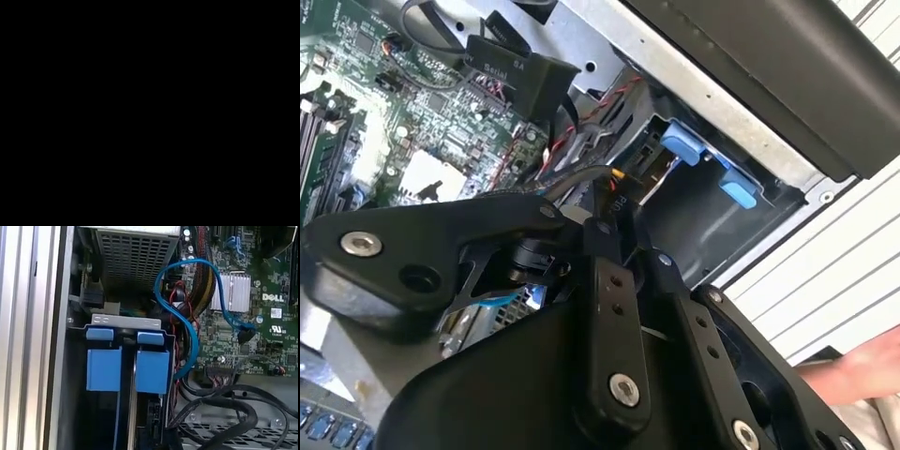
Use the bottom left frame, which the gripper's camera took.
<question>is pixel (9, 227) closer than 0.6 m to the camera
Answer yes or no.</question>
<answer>Yes</answer>
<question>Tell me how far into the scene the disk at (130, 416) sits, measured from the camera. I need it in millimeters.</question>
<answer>Roughly 174 mm.</answer>
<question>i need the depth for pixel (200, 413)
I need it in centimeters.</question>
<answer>Looks like 32 cm.</answer>
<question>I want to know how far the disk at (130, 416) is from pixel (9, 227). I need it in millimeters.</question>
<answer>~284 mm</answer>
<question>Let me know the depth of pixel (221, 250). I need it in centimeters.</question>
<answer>Its depth is about 33 cm.</answer>
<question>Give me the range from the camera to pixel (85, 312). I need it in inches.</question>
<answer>Close to 7 in.</answer>
